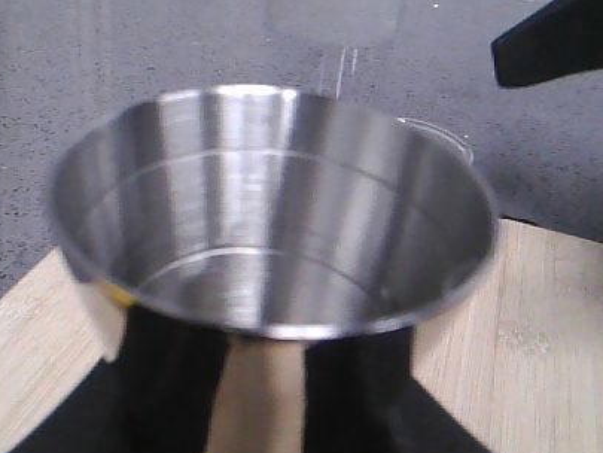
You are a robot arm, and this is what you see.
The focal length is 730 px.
### What is the distance between the camera and the spot at pixel (x=259, y=79)? Use cm. No need to be exact. Just the number.
51

### Of the spot at pixel (x=42, y=99) and the spot at pixel (x=365, y=185), which has the smaller depth?
spot at pixel (x=365, y=185)

### Give me the depth of the spot at pixel (x=553, y=166). Use cm. No need to be exact. Just the number.
45

### The spot at pixel (x=51, y=91) — depth? Use cm. No need to be exact. Just the number.
45

